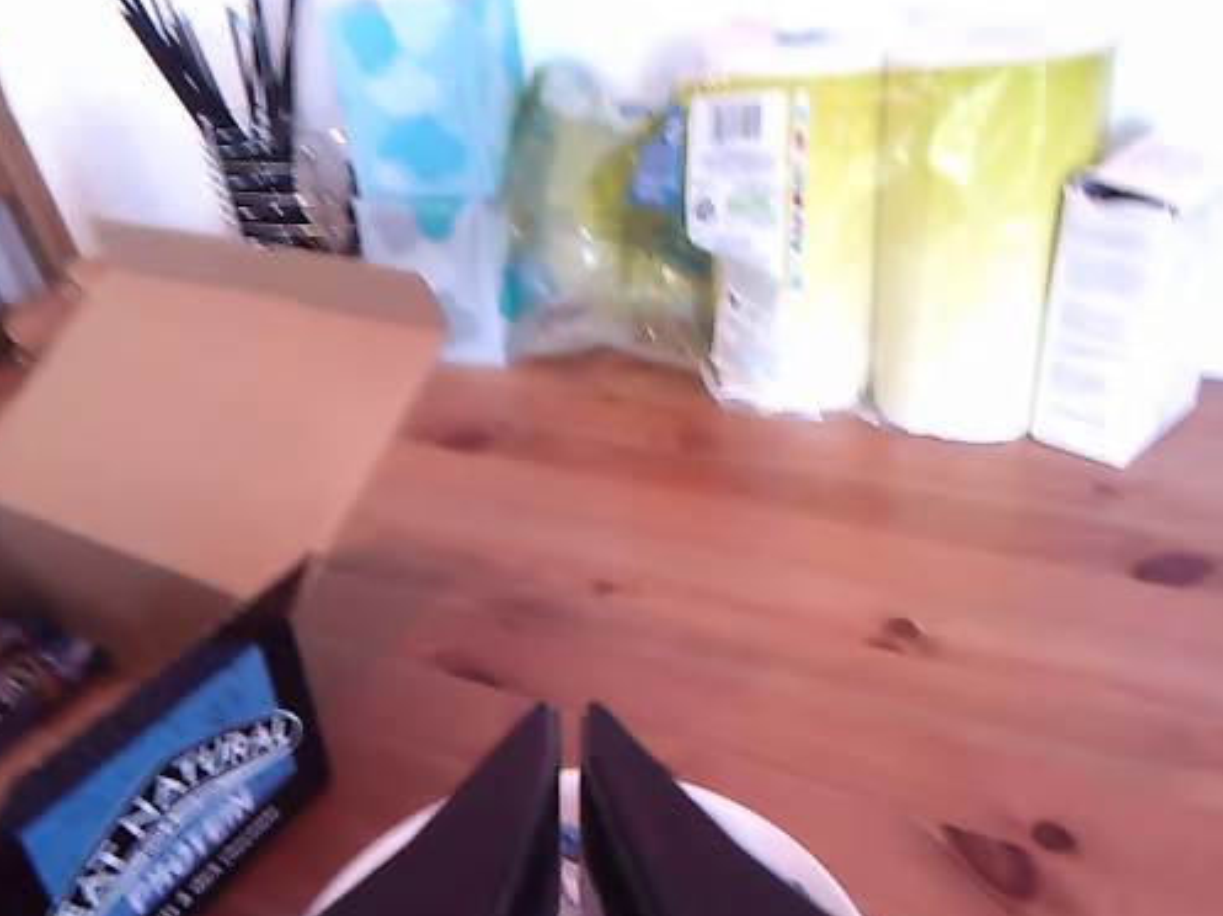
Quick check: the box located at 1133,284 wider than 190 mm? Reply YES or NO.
NO
